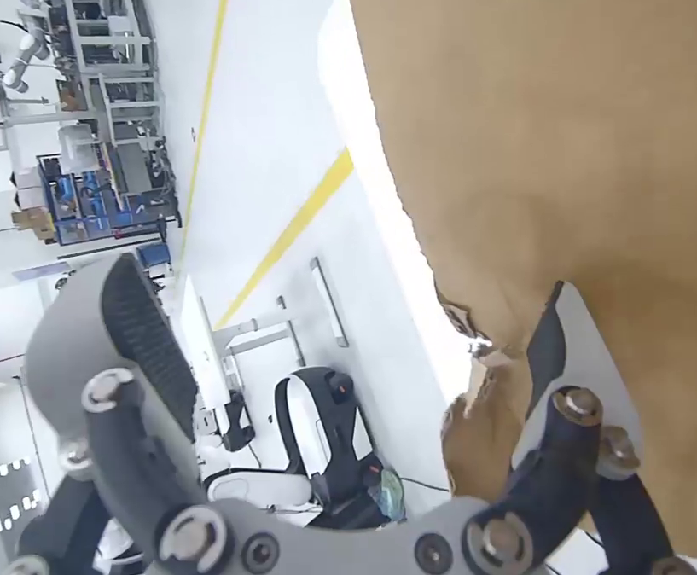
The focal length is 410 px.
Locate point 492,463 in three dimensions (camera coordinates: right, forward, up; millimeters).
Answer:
(54, 152, -65)

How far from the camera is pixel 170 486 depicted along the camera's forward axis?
69 mm

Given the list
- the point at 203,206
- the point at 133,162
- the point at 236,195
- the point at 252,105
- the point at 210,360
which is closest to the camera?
the point at 210,360

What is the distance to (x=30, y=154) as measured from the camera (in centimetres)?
479.7

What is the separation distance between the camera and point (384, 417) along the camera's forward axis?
1.933 metres

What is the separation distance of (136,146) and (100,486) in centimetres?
558.1

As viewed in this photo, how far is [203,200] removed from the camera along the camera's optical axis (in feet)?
12.412

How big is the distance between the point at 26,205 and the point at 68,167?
690 millimetres

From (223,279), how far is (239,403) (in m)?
1.174

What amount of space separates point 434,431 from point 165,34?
12.672ft

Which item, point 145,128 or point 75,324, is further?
point 145,128

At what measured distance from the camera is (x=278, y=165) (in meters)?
2.169

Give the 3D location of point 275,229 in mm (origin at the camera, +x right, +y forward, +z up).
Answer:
(-441, 2450, 353)

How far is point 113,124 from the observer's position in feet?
14.326

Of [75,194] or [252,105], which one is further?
[75,194]

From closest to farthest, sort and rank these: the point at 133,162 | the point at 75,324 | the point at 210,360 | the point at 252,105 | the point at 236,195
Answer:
the point at 75,324
the point at 210,360
the point at 252,105
the point at 236,195
the point at 133,162

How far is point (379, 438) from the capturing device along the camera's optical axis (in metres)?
2.034

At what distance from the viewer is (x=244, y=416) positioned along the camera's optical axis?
3948mm

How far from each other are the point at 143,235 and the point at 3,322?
218.3 cm

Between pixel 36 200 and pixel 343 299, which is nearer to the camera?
pixel 343 299

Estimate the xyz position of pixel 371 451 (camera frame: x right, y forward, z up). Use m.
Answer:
(0.112, 1.993, -0.791)

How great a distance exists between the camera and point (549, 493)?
6.6 cm

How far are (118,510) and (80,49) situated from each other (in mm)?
5140
